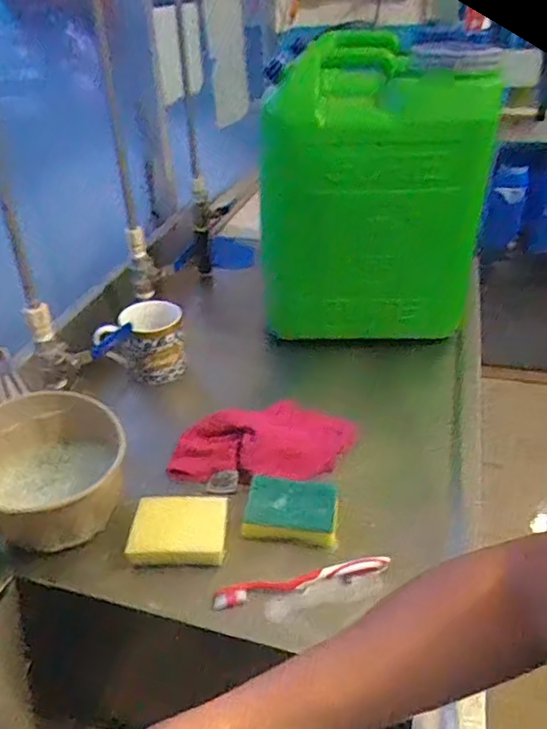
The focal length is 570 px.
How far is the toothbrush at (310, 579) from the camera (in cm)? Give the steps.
Edge pixels: (212, 600), (390, 561)
Actual span across the line of sight ≈ 19.1 cm
Span in pixels = √((390 − 212)² + (600 − 561)²) = 182 px
Depth = focal length × actual span / span in pixels = 570 × 19.1 / 182 = 59.8 cm
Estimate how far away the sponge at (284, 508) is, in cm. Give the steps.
Edge pixels: (242, 514), (337, 514)
Actual span across the line of sight ≈ 10.8 cm
Span in pixels = 337 − 242 = 95 px
Depth = focal length × actual span / span in pixels = 570 × 10.8 / 95 = 64.8 cm
